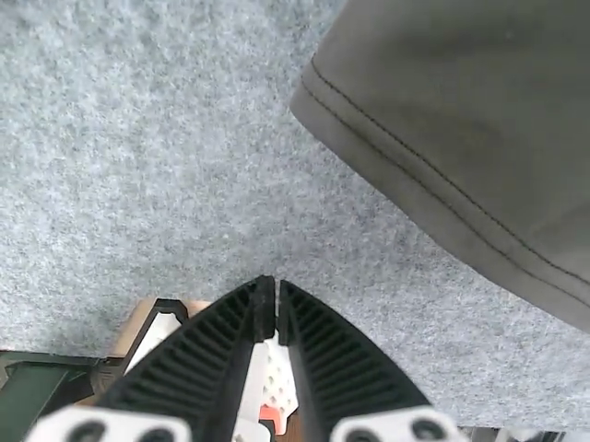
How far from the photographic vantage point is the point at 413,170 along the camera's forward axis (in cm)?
13.9

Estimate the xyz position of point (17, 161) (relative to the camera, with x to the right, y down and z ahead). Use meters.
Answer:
(-0.138, -0.029, 0.200)

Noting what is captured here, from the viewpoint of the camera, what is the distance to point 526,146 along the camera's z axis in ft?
0.416

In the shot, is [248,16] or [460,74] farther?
[248,16]

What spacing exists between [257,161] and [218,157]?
0.061 feet

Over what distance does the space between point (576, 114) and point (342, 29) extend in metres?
0.073

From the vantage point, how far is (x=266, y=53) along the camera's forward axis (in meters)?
0.169

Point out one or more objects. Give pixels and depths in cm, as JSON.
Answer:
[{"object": "folded dark shirt", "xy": [478, 110], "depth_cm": 12.6}]

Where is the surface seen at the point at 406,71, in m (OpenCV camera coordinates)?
(0.031, -0.045, 0.125)

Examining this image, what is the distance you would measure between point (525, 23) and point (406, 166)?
0.051 m

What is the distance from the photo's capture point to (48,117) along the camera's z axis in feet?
0.618

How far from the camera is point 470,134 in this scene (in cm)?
12.9

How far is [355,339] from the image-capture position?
0.104 metres

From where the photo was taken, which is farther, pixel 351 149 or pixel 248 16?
pixel 248 16

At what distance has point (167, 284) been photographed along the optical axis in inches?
9.14

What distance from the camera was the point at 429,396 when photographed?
0.265 metres

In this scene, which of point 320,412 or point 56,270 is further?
point 56,270

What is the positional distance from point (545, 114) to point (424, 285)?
121 mm
